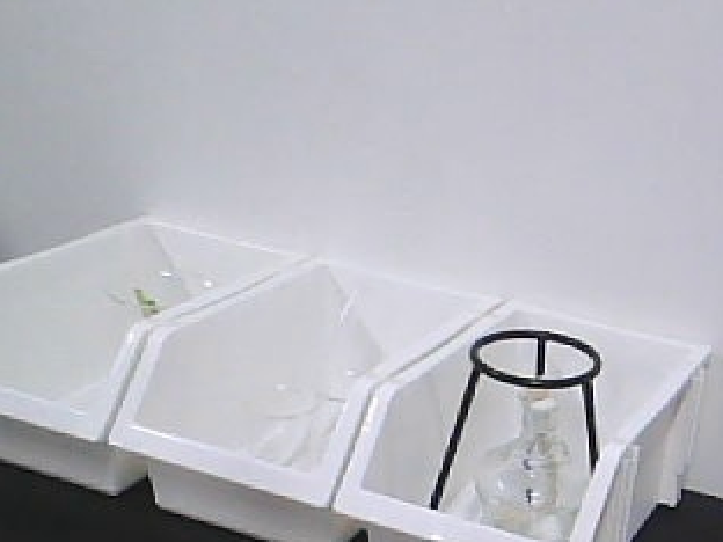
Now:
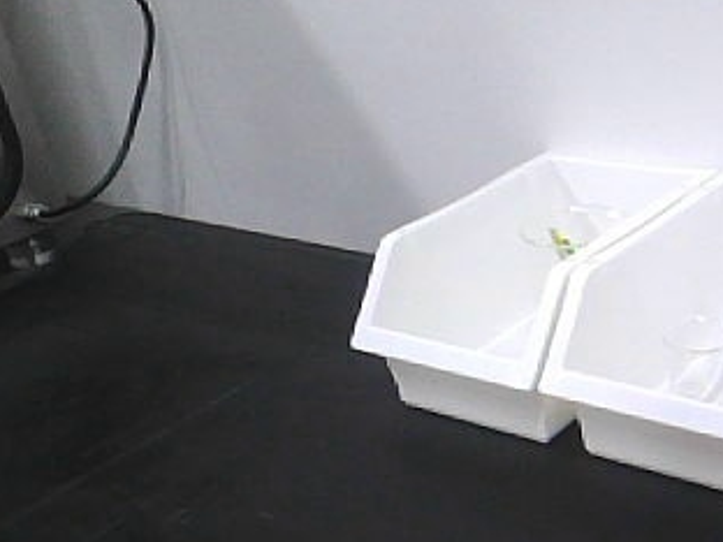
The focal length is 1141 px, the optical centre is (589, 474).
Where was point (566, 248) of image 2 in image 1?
[151, 309]
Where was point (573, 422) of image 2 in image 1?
[145, 477]
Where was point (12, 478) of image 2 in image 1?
out of view
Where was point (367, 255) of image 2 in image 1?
out of view
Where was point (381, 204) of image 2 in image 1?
out of view
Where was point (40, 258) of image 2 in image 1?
out of view
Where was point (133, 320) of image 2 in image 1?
out of view
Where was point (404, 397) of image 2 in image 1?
out of view
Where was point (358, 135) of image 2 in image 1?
out of view
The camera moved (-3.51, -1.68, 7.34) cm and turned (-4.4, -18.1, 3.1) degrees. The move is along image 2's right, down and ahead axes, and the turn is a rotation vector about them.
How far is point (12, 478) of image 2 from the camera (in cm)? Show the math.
In image 1: out of view, so can't triangulate
Depth by eye ≈ 79.6 cm
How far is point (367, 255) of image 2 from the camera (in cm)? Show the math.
In image 1: out of view, so can't triangulate
Depth by eye ≈ 109.1 cm
